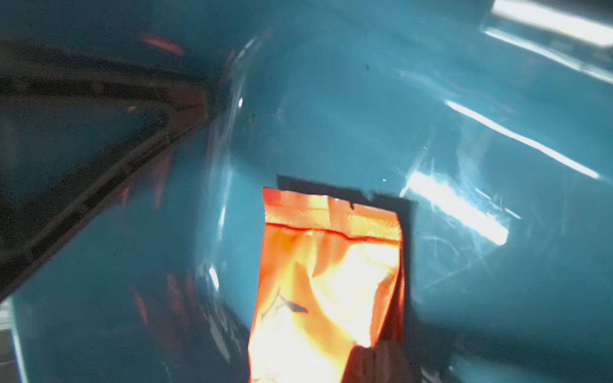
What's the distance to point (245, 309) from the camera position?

0.157 m

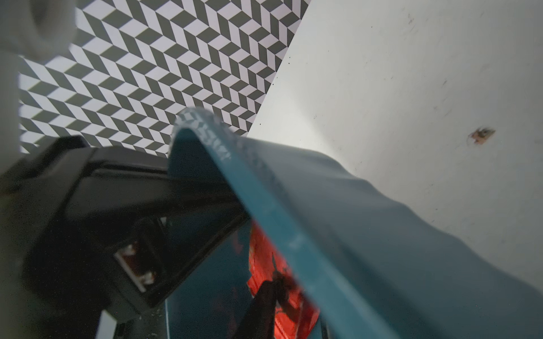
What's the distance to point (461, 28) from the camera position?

0.128 m

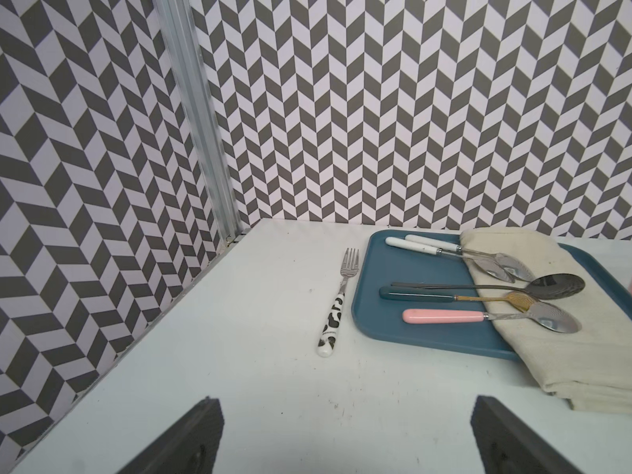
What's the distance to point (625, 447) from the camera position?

0.180 m

